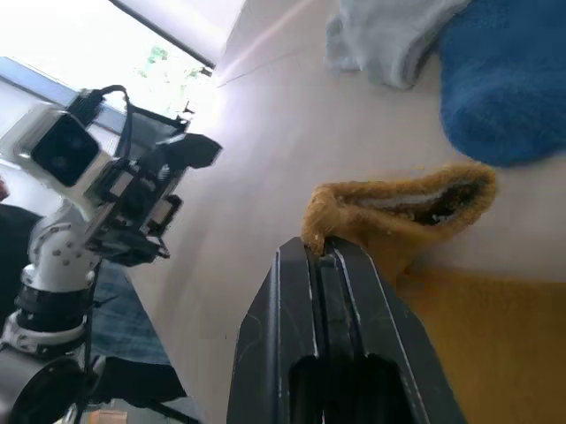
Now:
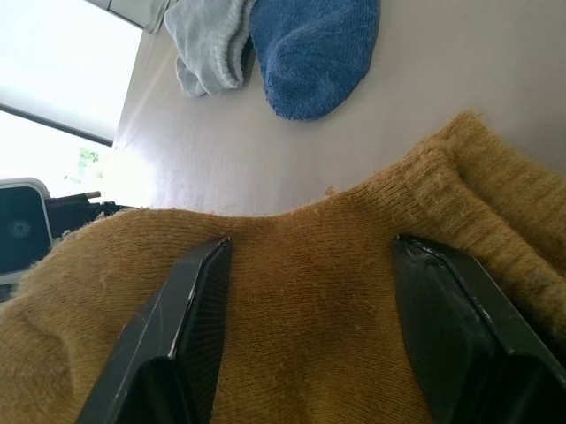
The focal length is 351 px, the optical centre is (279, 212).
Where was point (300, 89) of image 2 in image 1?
[493, 137]
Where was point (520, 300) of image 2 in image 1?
on the gripper
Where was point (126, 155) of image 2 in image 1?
[233, 91]
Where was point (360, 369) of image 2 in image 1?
out of view
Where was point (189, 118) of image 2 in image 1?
[325, 89]
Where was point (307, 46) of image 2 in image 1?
[523, 104]
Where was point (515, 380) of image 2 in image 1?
on the gripper
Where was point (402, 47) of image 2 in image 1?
out of view
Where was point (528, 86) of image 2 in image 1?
out of view
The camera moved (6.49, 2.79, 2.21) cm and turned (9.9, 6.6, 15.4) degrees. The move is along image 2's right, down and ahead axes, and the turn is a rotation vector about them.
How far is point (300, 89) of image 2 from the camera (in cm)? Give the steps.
In image 1: (493, 137)
Lens distortion: small
Corrected for the turn = (493, 137) rotated by (-9.9, -6.6, -15.4) degrees = (419, 157)
Shift in x = 419 - 300 = 119 px
Pixels from centre = 419 - 279 = 140 px
Depth = (focal length · move right - pixels from centre · move ahead) / shift = (351 · 6.49 - 140 · 2.21) / 119 = (2277.99 - 309.4) / 119 = 1968.59 / 119 = 16.5 cm
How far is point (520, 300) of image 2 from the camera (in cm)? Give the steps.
In image 1: it moves with the camera, so can't triangulate
Estimated depth ≈ 6.8 cm
